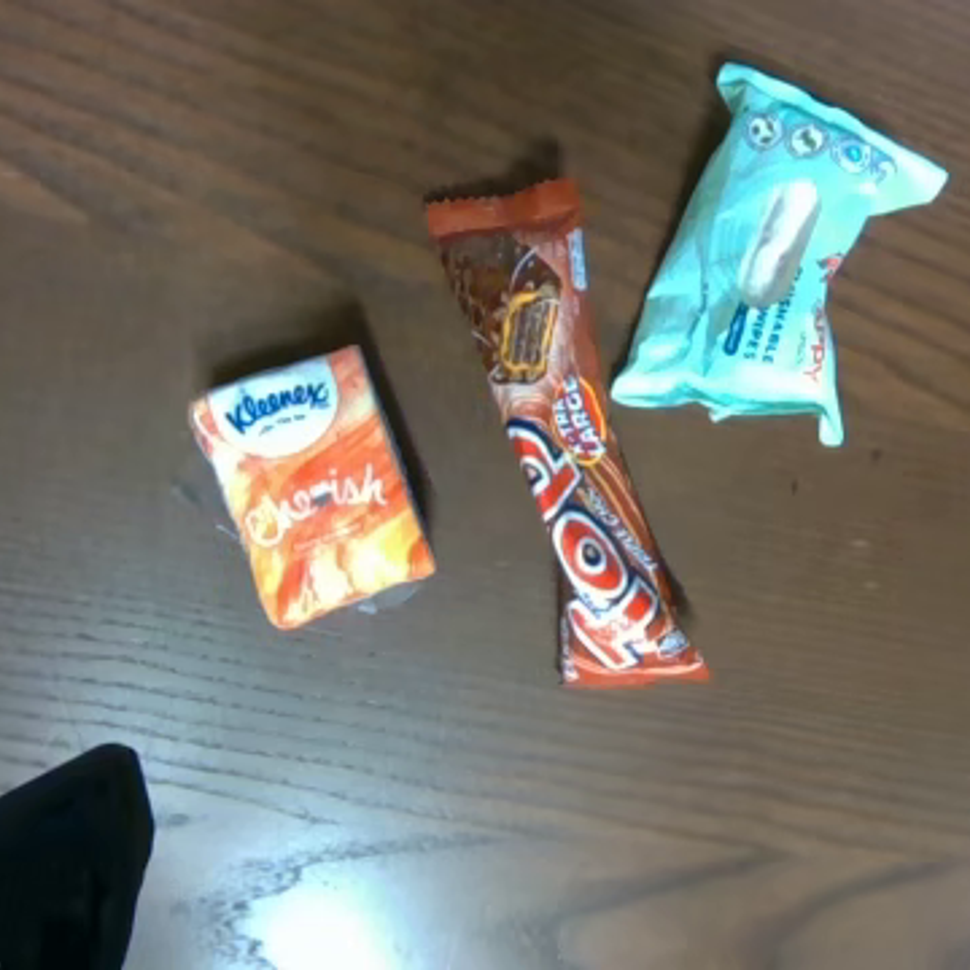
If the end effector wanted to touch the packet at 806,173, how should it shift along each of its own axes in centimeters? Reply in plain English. The TCP reaches the packet at 806,173 after a tool-frame translation of 7.8 cm right, 3.9 cm up and 22.8 cm forward.
